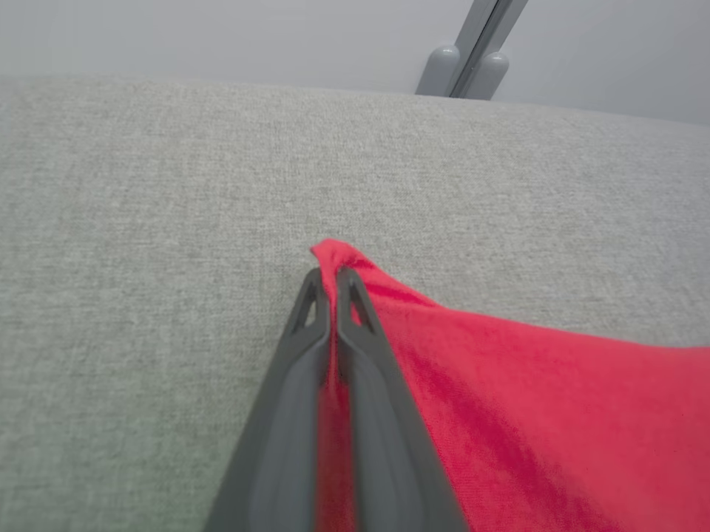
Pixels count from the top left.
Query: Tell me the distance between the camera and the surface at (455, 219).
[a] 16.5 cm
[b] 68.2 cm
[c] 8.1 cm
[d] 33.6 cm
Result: [a]
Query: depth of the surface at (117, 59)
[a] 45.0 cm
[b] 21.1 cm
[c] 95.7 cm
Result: [a]
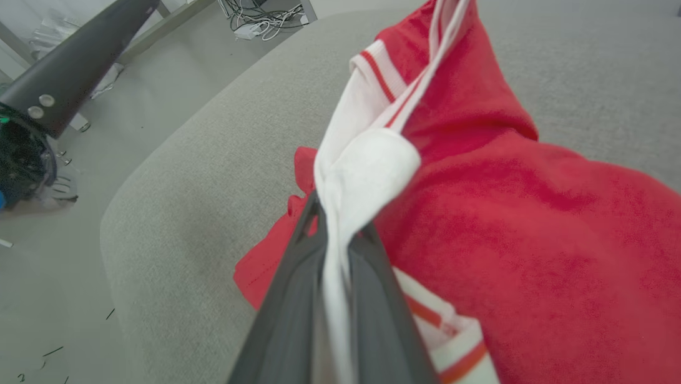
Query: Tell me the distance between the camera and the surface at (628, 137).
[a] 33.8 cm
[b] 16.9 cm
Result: [b]
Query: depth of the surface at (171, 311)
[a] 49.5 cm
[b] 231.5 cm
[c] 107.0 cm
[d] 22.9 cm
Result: [d]
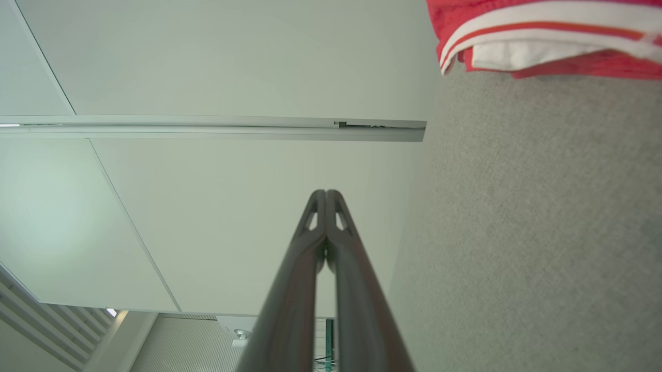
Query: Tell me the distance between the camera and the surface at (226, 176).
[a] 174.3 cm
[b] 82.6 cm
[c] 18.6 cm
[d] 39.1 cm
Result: [b]
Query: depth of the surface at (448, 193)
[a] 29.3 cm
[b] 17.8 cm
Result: [a]
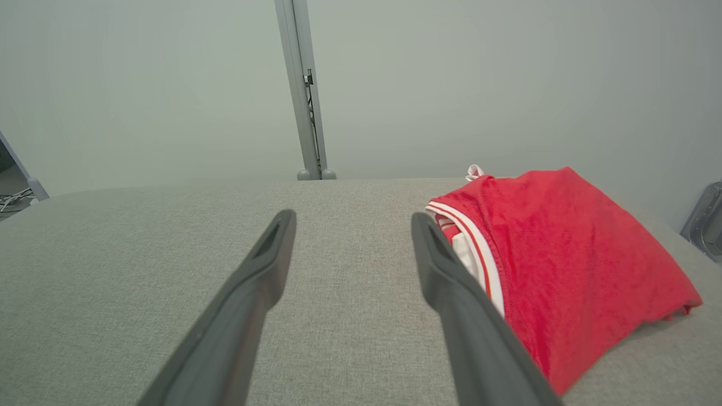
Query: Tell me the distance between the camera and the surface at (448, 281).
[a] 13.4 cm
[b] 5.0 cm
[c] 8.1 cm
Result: [c]
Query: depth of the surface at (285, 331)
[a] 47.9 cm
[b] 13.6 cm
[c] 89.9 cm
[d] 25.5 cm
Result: [d]
